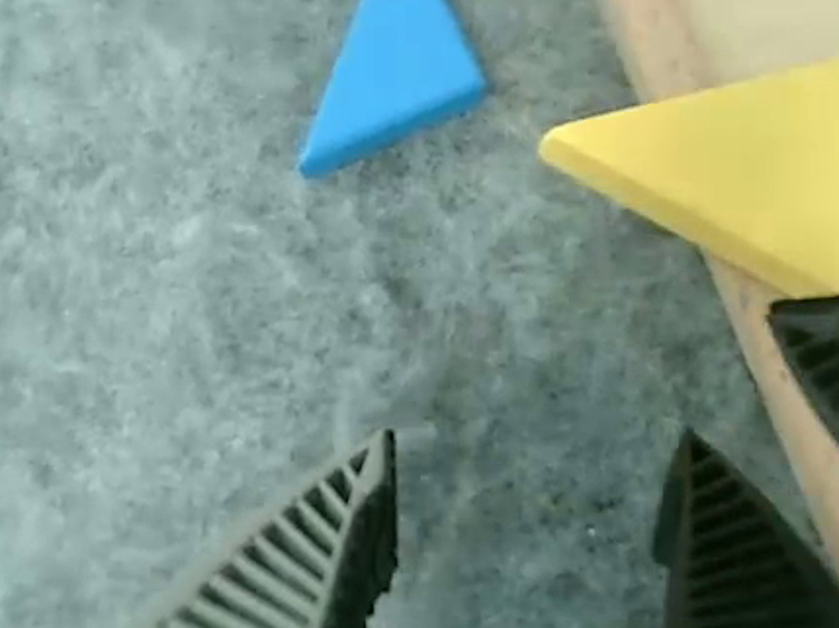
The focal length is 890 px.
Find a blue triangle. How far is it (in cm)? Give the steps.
Position in the image: (390, 59)
Endpoints: (343, 47), (479, 101)
Size in the image = sqrt((479 - 343)**2 + (101 - 47)**2) = 146 px
Actual size ~ 2.6 cm
Distance = focal length * actual size / size in the image = 890 * 2.6 / 146 = 15.8 cm
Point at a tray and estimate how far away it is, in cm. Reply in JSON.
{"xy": [667, 69], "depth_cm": 14.6}
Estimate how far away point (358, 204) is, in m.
0.158
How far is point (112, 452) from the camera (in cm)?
15.3
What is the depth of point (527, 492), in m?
0.147
